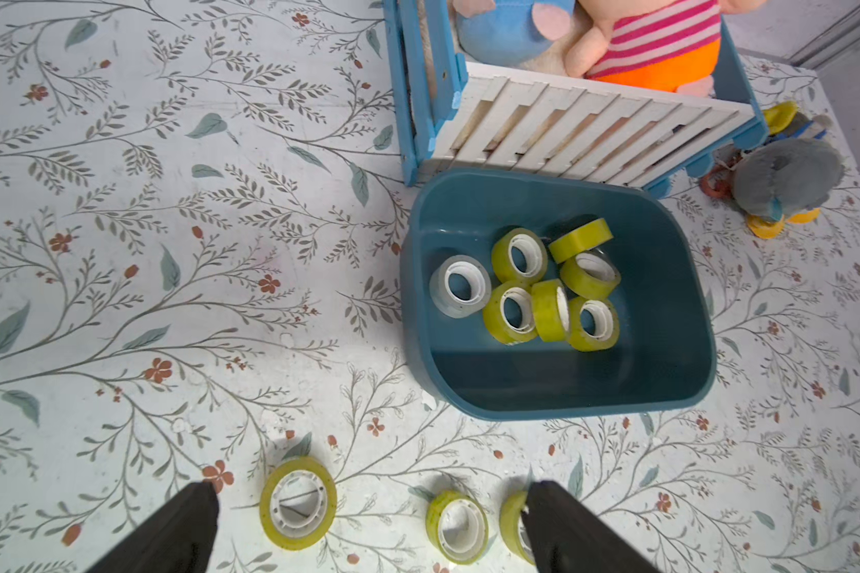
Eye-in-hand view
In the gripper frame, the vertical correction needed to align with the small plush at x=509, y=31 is 14.4 cm up.
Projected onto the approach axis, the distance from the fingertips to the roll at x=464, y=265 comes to 21.0 cm.
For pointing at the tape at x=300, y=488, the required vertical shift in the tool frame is down.
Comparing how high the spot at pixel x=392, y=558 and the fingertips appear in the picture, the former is lower.
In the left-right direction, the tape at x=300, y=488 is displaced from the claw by 5.4 cm to the left.
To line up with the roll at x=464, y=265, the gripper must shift right.
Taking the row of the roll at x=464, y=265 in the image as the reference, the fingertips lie below it.
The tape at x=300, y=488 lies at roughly 23.3 cm from the camera.
